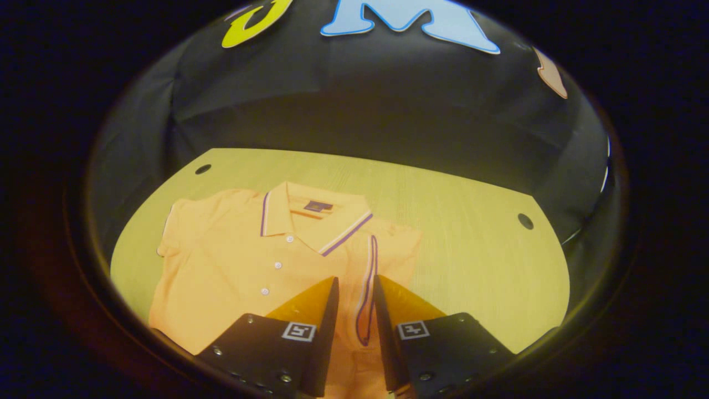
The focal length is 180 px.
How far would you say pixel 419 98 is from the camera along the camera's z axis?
0.264 m

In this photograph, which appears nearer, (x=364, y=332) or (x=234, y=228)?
(x=364, y=332)

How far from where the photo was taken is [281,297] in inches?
5.97

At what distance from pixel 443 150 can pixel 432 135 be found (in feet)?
0.162

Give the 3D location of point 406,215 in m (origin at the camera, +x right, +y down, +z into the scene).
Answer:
(0.080, 0.019, 0.269)

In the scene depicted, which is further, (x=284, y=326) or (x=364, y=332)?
(x=364, y=332)

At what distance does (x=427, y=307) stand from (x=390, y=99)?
0.359 metres

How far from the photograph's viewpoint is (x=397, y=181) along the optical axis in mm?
342

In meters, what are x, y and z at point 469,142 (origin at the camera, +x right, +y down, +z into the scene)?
(0.251, -0.152, 0.307)

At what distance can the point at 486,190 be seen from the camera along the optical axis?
0.339m

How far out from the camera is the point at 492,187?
352 mm

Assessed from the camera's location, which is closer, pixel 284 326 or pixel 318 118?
pixel 284 326

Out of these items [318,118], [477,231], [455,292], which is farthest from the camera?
[318,118]

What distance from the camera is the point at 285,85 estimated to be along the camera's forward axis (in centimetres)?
28.0

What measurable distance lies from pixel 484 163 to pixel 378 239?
0.342m

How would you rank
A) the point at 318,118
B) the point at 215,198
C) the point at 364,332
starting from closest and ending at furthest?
the point at 364,332
the point at 215,198
the point at 318,118

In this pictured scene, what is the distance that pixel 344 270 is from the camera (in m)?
0.189

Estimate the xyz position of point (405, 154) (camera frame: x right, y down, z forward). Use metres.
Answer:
(0.114, -0.127, 0.374)

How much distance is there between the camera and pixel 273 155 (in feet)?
1.321

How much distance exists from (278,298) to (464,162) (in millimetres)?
450

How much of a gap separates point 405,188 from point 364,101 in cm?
21.0

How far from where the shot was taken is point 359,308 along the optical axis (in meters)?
0.150

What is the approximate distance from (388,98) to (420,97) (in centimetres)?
6.2
